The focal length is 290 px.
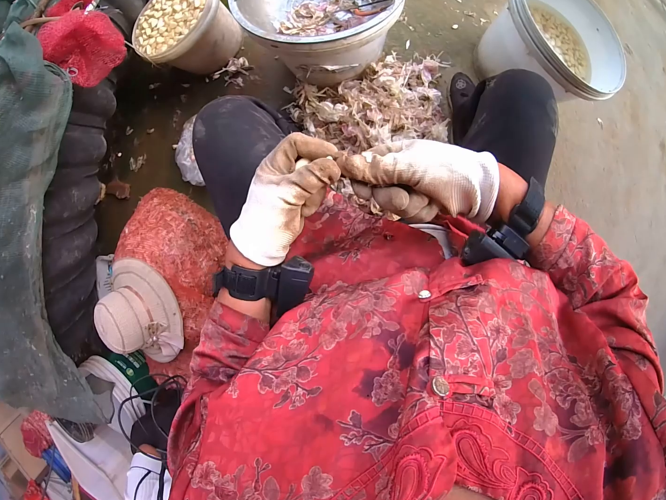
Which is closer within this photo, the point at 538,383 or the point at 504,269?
the point at 538,383

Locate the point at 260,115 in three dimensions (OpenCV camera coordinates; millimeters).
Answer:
(-98, -180, 351)

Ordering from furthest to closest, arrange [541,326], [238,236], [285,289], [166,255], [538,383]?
[166,255] → [285,289] → [238,236] → [541,326] → [538,383]

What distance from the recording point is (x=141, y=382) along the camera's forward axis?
70.4 centimetres

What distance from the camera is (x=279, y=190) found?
0.262 meters

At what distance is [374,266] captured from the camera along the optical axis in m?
0.312

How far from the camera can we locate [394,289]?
223 millimetres

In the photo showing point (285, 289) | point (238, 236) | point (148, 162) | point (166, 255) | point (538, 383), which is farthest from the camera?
point (148, 162)

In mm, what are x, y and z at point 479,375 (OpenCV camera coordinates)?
(90, 77, 149)

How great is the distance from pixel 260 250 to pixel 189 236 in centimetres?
49.8

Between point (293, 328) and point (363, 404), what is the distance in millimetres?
105

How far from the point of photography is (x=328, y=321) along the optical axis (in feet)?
0.746

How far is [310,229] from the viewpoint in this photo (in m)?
0.366

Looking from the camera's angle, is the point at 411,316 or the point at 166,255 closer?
the point at 411,316

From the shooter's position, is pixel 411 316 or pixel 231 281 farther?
pixel 231 281

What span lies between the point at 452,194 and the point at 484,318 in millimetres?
111

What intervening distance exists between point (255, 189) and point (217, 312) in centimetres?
14.1

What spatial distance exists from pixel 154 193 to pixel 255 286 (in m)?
0.663

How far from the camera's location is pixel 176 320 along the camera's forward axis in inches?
25.11

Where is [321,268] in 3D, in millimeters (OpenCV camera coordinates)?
(-13, 22, 341)

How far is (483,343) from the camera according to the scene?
0.531 ft

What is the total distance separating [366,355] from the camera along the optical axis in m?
0.185

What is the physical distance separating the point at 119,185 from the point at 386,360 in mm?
1077
